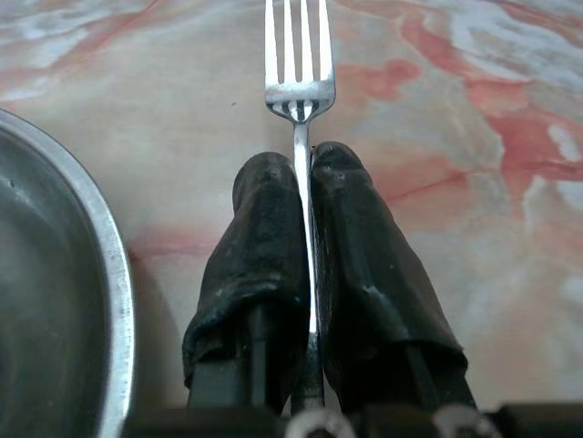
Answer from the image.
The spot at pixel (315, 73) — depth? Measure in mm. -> 133
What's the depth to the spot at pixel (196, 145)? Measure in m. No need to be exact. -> 0.15
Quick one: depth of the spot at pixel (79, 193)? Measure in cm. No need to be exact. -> 10
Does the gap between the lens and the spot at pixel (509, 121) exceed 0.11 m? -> yes
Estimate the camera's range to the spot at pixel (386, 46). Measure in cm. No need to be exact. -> 20
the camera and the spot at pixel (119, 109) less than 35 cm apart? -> yes
